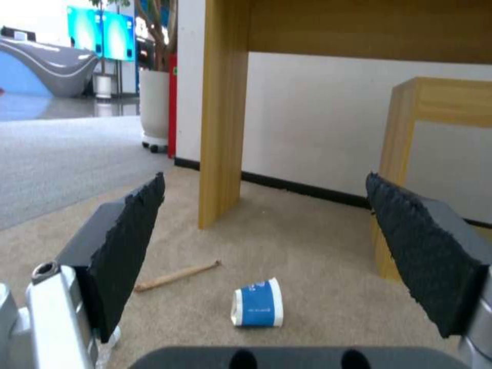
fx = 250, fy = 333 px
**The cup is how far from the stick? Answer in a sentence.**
Measured point to point, the stick and the cup are 25.6 cm apart.

